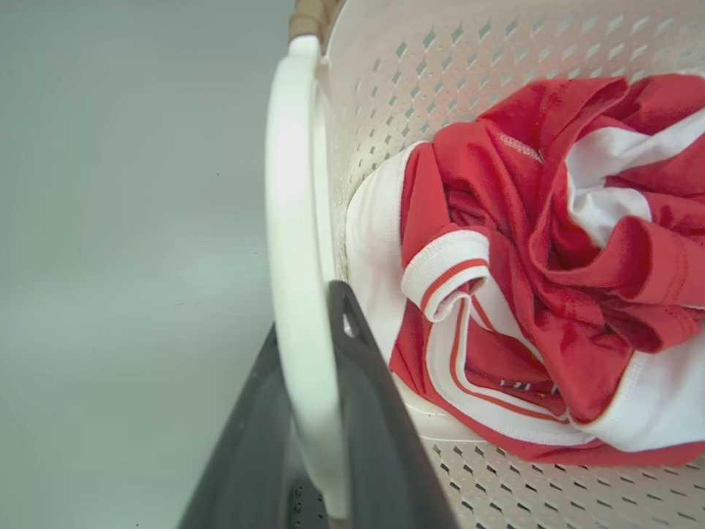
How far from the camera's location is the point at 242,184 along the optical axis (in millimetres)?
350

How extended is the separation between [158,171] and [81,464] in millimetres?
302

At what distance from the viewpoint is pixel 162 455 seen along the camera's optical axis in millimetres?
328

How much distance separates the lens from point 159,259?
0.338m

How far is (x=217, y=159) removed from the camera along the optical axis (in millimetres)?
351

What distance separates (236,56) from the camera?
1.164 feet

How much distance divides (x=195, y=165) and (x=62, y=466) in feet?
1.079

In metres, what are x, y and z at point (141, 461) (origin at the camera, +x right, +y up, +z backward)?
(-0.209, -0.195, -0.325)

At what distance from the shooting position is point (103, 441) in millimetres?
320

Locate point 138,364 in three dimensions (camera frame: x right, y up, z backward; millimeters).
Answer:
(-210, -98, -329)

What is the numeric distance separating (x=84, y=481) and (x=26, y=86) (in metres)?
0.397

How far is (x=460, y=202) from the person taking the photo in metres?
0.207

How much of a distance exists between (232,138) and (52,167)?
0.179 meters

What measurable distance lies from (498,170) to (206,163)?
271mm

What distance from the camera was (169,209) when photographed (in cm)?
34.3

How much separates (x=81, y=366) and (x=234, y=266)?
18.2 cm

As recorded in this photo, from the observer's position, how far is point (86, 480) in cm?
31.5

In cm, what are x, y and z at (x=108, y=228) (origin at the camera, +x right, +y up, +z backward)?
(-24.0, 3.6, -33.1)
